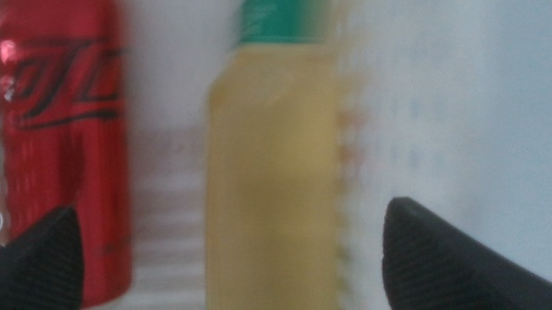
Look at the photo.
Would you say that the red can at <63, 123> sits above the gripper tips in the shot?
yes
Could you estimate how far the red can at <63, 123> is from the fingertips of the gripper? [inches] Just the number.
4.8
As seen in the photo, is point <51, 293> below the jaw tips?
yes
